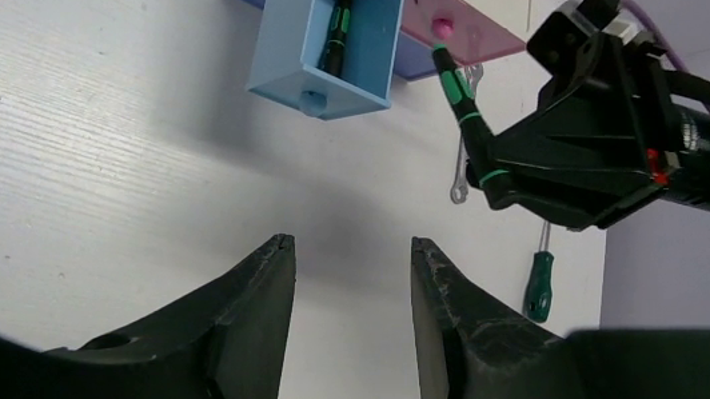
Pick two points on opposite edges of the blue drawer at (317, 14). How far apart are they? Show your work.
True span ≈ 9.7 cm
Endpoints: (264, 7), (399, 26)
Span in pixels = √((399 − 264)² + (26 − 7)²) = 136 px
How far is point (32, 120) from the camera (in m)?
0.35
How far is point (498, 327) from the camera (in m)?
0.08
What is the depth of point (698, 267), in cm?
81.2
